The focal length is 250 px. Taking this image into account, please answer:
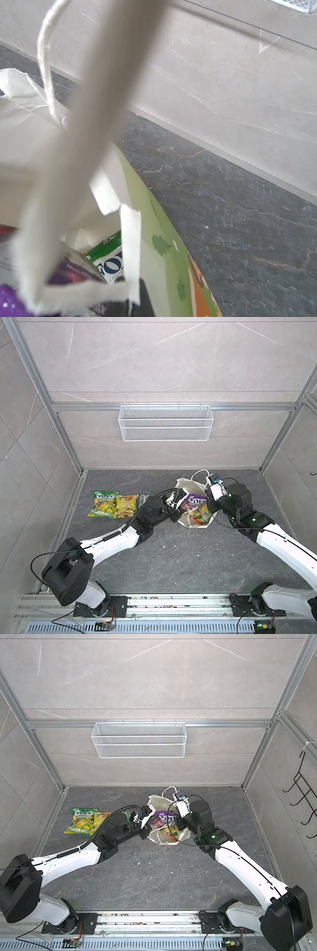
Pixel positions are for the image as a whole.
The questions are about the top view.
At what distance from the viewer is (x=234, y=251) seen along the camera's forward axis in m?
0.41

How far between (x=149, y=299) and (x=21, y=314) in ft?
0.15

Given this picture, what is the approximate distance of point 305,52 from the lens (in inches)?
15.56

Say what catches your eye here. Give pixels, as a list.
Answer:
- green packet [111, 262]

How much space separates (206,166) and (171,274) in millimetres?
400

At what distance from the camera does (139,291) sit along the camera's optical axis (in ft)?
0.27

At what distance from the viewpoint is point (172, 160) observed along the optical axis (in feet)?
1.60

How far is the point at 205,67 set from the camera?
0.47m

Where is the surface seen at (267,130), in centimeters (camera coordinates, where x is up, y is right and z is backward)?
(5.2, 20.5, -49.4)

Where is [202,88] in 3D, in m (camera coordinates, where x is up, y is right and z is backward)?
(0.130, 0.084, -0.491)

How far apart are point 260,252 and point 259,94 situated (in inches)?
9.87

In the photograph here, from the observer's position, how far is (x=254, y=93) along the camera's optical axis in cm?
46.1

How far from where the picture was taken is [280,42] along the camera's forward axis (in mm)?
398

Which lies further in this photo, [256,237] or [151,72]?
[151,72]

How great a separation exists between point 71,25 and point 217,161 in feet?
1.36

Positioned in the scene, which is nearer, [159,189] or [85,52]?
[159,189]

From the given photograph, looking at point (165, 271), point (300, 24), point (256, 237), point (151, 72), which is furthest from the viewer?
point (151, 72)

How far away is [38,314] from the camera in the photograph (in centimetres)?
8.7
